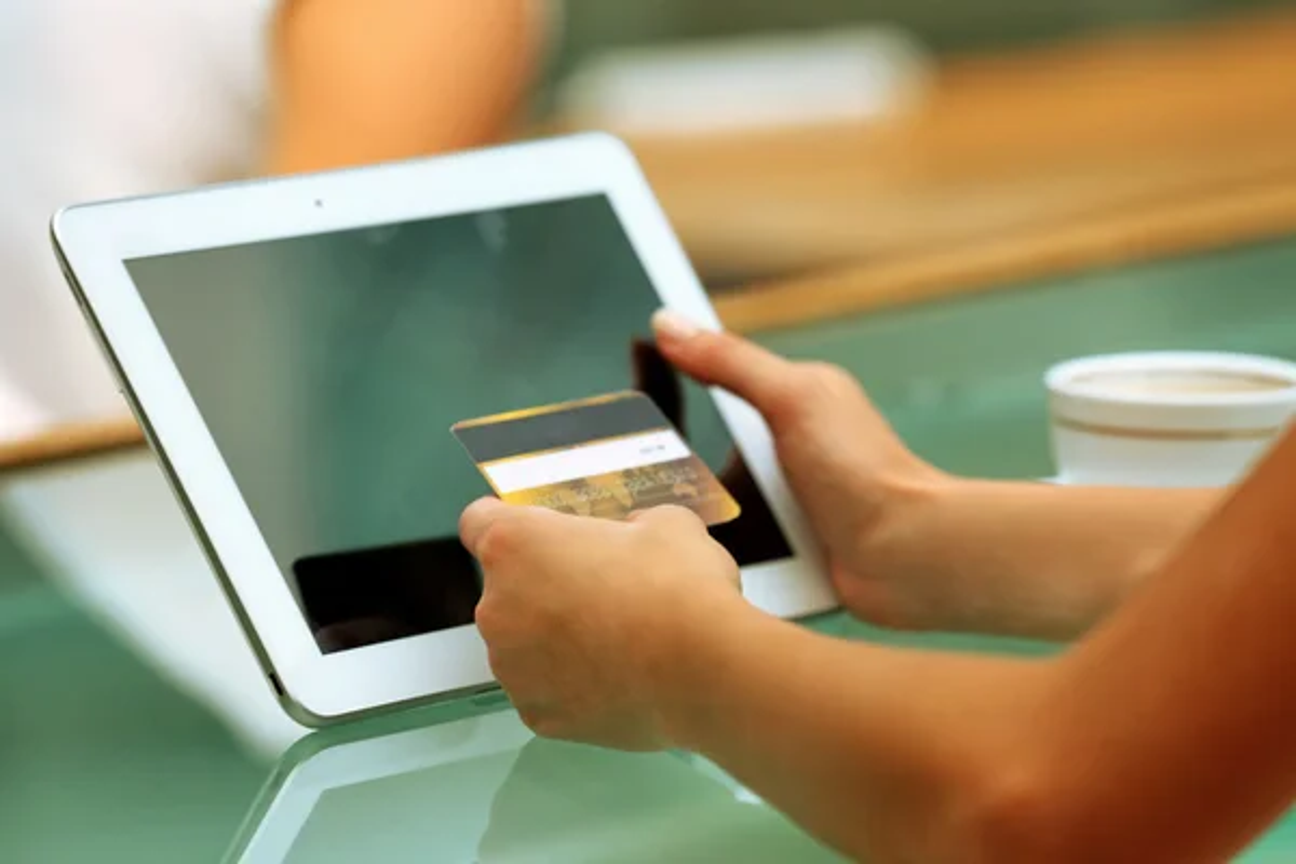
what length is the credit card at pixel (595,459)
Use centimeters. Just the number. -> 9
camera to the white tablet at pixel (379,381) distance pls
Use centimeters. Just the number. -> 89
